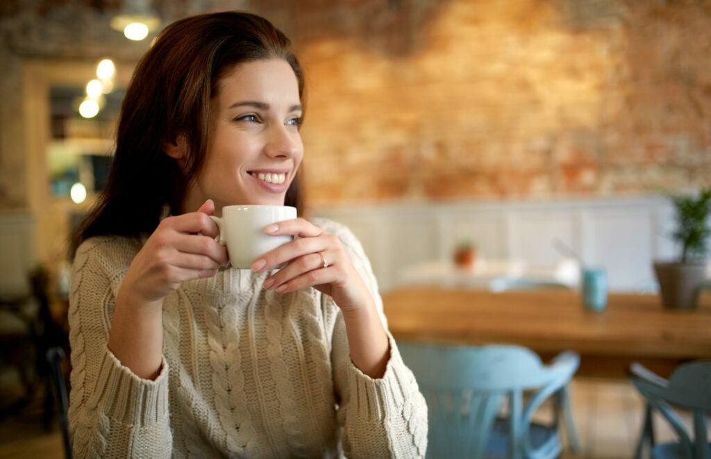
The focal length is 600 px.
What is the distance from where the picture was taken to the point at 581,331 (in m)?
1.90

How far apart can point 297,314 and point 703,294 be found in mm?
2089

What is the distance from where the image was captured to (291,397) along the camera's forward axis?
1.06m

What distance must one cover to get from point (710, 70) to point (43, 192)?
5.06 metres

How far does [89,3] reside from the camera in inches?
183

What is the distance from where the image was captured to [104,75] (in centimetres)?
455

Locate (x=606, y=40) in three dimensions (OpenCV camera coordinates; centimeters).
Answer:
(187, -141, 445)

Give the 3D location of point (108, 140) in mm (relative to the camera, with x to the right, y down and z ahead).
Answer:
(-498, -179, 1205)

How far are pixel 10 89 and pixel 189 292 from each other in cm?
425

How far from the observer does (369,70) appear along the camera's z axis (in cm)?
524

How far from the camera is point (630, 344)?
5.90 ft

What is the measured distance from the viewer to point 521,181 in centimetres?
476

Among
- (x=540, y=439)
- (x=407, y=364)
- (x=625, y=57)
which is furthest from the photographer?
(x=625, y=57)

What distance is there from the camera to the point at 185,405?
40.9 inches

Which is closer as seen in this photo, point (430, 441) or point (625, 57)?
point (430, 441)

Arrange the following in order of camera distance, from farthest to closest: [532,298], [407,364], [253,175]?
[532,298], [407,364], [253,175]

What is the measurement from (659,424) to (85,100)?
4805 millimetres

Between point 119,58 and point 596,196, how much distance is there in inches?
152

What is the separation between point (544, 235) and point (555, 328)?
2874mm

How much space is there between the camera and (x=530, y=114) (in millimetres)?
4707

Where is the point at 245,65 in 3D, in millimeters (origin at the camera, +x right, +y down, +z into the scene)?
(-186, -276, 1007)

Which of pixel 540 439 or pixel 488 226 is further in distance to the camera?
pixel 488 226

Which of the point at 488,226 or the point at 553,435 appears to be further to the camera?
the point at 488,226
